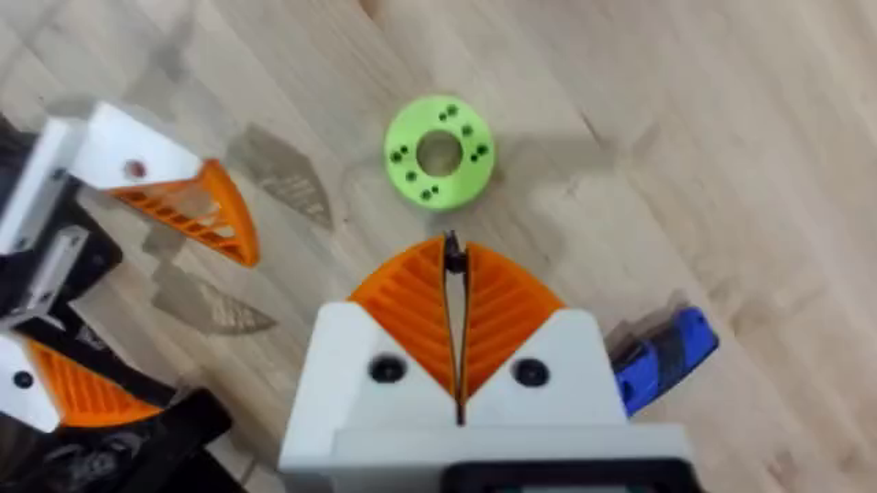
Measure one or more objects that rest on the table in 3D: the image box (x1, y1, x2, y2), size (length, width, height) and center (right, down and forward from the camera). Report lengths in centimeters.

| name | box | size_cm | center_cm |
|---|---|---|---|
| green ring | [384, 96, 496, 211] | [8.8, 8.5, 2.1] | [0.0, -7.6, 41.0] |

